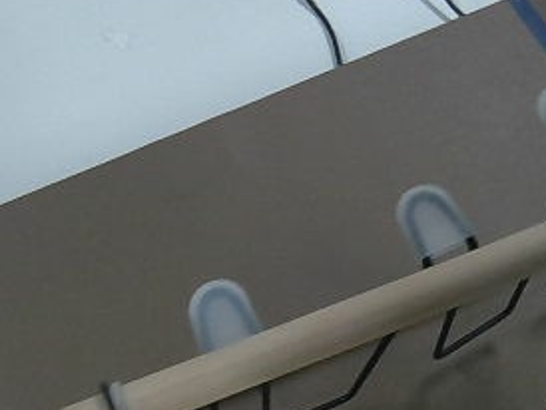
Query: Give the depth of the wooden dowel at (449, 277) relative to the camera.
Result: Roughly 27.1 centimetres.
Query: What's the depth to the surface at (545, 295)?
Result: The camera is 46.0 centimetres from the surface at (545, 295).
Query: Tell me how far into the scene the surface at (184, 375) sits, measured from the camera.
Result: Depth: 26.0 centimetres.
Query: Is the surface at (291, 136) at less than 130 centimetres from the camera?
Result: yes
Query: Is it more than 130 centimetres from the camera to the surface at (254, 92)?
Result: no
